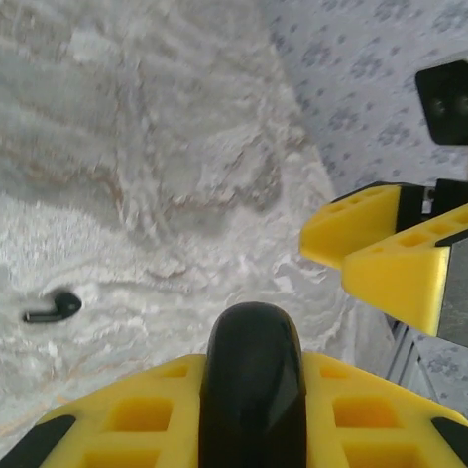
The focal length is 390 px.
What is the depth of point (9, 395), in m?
0.205
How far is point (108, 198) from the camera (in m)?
0.288
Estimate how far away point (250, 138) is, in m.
0.465
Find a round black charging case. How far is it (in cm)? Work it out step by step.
Position in the image: (251, 375)
Endpoints: (201, 384), (304, 384)
Apparent size = 304 − 201 = 103 px
Real size ≈ 1.9 cm
Depth = focal length × real size / apparent size = 390 × 1.9 / 103 = 7.2 cm
